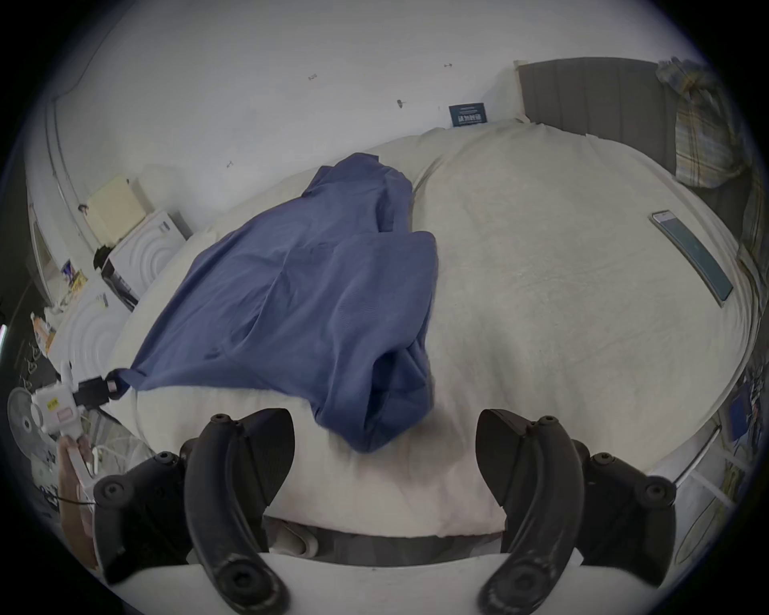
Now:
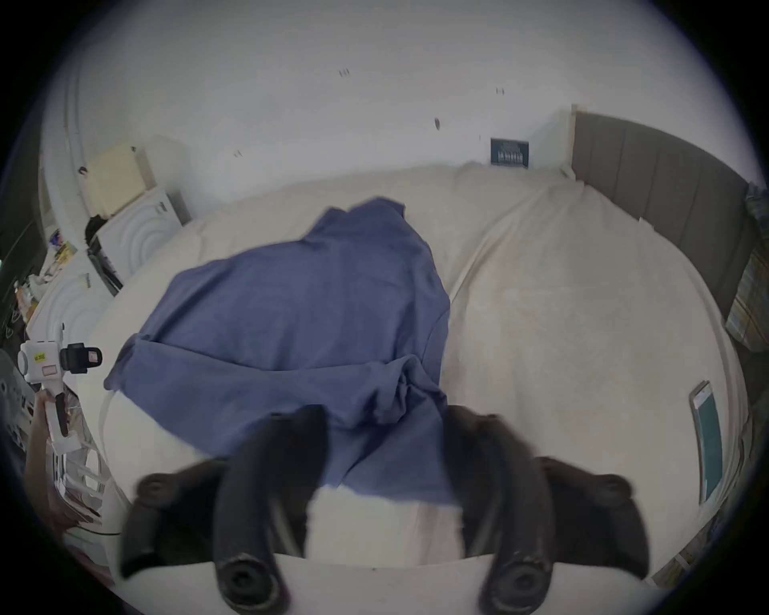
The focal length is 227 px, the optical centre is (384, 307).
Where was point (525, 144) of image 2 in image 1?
[480, 104]
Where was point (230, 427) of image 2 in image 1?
[263, 288]
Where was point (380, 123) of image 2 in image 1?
[350, 113]
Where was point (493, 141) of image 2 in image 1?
[451, 108]
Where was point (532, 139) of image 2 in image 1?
[486, 99]
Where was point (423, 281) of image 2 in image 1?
[392, 178]
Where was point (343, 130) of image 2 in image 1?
[319, 125]
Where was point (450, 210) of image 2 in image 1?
[414, 155]
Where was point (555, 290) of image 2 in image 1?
[493, 171]
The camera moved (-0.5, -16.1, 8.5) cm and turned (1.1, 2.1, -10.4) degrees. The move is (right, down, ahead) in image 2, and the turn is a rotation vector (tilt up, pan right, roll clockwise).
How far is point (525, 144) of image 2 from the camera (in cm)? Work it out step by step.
In image 1: (480, 104)
Lens distortion: too large to triangulate
Depth by eye ≈ 67.1 cm
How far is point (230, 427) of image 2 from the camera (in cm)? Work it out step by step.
In image 1: (263, 288)
Lens distortion: too large to triangulate
Depth by eye ≈ 16.6 cm
